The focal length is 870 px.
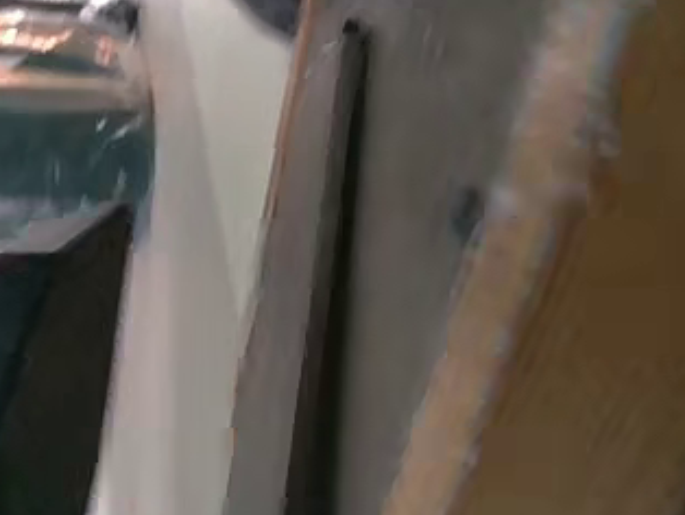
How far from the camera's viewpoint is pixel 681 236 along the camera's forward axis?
0.218 feet

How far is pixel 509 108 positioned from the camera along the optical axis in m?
0.071

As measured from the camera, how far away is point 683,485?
79 mm

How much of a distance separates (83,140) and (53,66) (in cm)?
5.0

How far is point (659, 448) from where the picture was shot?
0.076 meters

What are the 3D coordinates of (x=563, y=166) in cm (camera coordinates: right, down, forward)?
(1.6, -0.7, 6.5)

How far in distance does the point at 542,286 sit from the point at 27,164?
37.2cm

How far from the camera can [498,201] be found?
0.069 metres

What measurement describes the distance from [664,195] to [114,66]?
411mm

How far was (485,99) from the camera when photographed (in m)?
0.076

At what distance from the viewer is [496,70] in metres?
0.075

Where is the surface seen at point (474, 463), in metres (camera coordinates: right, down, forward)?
(0.011, 0.017, 0.073)

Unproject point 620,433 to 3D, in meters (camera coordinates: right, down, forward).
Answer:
(0.023, 0.015, 0.075)

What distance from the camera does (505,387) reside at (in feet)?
0.228

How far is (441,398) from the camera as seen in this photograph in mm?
73
